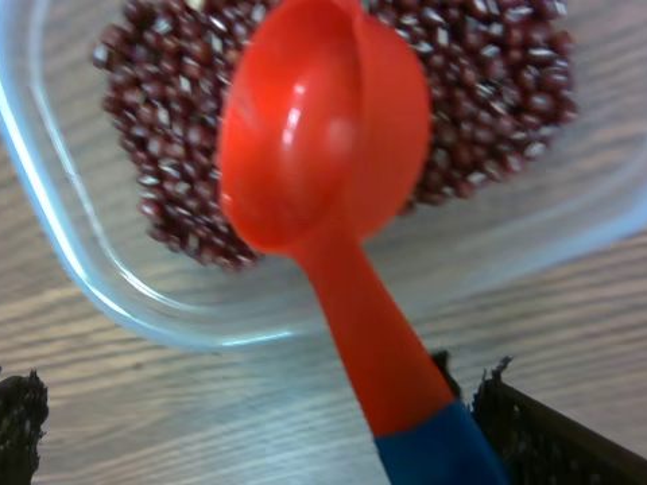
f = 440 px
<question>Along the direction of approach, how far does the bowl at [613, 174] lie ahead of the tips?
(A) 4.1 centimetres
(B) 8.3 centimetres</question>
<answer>(B)</answer>
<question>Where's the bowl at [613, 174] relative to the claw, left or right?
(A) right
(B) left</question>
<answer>(A)</answer>
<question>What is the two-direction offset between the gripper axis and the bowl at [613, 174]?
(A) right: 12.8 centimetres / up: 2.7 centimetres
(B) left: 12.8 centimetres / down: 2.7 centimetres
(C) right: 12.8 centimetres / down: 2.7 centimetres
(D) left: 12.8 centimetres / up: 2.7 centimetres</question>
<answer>(A)</answer>
